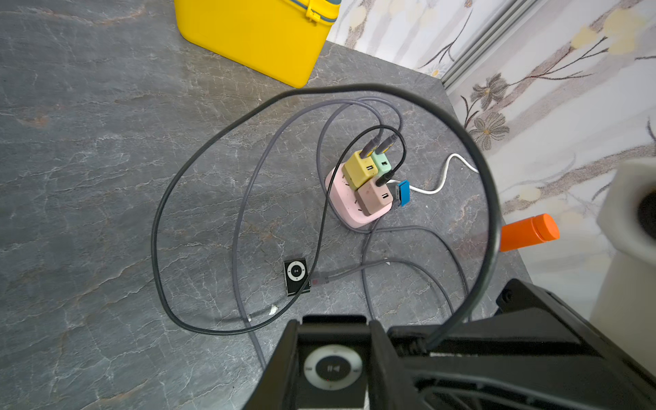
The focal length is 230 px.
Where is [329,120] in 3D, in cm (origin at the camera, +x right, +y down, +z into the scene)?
(-0.7, -13.9, 41.5)

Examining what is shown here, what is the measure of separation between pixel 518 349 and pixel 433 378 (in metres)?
0.04

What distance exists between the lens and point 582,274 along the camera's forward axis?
1.775 feet

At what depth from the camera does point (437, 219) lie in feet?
1.56

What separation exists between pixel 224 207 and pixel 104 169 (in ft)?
0.40

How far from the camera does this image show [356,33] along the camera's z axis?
22.28 inches

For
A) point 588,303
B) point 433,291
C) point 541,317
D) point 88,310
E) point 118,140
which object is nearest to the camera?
point 541,317

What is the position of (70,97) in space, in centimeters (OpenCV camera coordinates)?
(-29.0, -10.8, 25.1)

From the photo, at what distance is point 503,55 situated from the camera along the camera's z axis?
26.05 inches

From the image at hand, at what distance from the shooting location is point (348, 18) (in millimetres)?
529

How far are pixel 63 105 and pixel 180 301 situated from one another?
0.23 m

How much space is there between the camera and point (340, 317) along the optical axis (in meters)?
0.09

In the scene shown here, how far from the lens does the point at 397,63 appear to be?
2.218 ft

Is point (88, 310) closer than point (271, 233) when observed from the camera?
Yes

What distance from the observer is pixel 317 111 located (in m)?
0.42

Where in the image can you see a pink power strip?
[355, 216]

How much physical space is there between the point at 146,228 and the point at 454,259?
0.49 m

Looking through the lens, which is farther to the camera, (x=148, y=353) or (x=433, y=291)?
(x=433, y=291)
